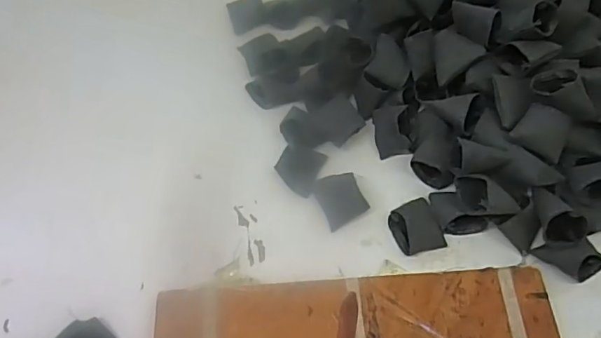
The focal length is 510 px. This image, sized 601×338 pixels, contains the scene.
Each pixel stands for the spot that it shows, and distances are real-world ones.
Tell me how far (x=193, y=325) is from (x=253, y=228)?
0.085 meters

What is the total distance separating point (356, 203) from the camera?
1.331 feet

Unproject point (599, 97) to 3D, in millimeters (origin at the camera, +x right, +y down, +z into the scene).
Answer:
(211, -51, 363)

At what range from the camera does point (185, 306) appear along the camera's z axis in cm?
36.2

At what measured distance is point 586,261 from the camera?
0.369m

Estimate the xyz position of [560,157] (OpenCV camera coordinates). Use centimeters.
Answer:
(20.3, -0.9, 40.1)

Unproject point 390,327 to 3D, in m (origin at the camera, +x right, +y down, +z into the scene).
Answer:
(0.061, 0.107, 0.349)

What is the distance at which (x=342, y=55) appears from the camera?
16.94 inches

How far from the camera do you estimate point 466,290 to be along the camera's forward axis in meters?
0.360

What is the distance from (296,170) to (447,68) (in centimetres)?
14.7

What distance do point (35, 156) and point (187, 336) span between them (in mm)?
230

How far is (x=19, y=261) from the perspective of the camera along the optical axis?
39.6 centimetres

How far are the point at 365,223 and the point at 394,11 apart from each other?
183 millimetres

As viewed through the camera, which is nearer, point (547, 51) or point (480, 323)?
point (480, 323)

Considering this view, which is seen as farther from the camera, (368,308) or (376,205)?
(376,205)

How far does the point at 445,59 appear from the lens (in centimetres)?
41.4

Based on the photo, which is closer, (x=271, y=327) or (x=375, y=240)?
(x=271, y=327)

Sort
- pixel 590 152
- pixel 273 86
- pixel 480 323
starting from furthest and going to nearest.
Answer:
pixel 273 86 > pixel 590 152 > pixel 480 323

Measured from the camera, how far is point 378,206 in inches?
15.90

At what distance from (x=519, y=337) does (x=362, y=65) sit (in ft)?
0.779

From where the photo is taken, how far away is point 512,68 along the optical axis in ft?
1.316

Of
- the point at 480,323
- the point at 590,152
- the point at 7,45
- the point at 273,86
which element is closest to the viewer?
the point at 480,323

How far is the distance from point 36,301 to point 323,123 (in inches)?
10.21
